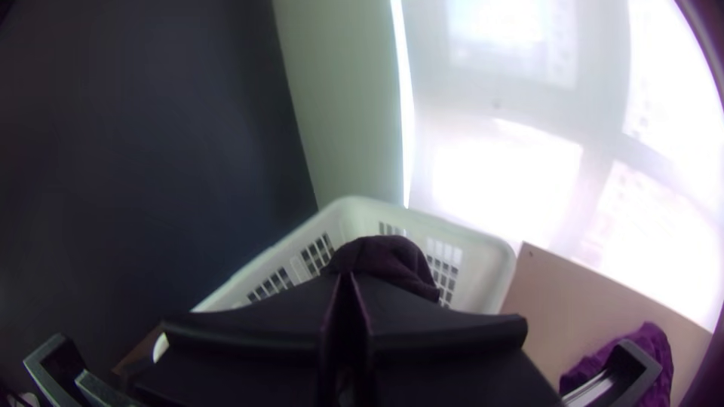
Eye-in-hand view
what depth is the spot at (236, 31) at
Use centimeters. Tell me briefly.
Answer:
Depth: 73.9 centimeters.
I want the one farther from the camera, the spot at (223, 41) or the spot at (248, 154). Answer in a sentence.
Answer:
It's the spot at (248, 154).
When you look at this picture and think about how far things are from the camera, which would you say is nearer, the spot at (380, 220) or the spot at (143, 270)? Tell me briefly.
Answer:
Closer: the spot at (380, 220)
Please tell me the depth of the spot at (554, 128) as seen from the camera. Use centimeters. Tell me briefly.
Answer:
Around 42.1 centimeters.
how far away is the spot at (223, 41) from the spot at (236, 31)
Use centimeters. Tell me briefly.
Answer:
About 6.7 centimeters, straight-line.
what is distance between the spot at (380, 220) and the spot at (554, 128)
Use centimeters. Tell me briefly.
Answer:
Around 46.7 centimeters.
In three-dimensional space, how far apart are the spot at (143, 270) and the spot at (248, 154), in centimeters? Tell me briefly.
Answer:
Close to 62.6 centimeters.
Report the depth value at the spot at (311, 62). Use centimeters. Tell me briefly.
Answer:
Somewhere near 83.8 centimeters.
